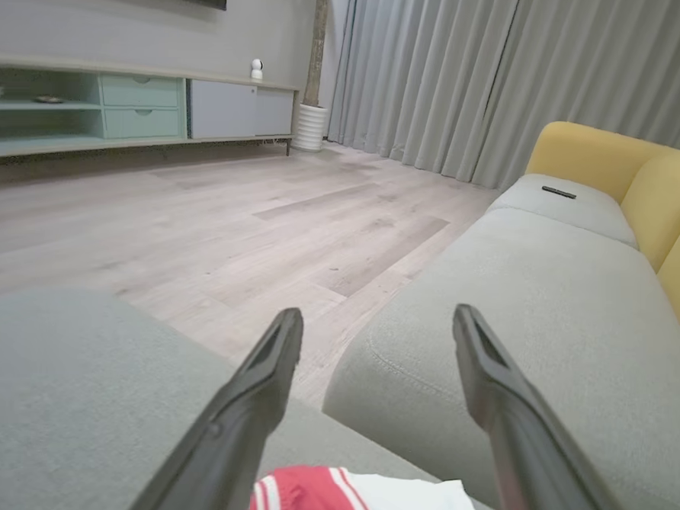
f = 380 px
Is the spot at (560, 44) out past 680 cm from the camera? no
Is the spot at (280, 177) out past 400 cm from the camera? no
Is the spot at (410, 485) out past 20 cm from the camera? yes
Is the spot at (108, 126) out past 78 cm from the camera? yes
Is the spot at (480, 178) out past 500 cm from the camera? no
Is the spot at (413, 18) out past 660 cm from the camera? no
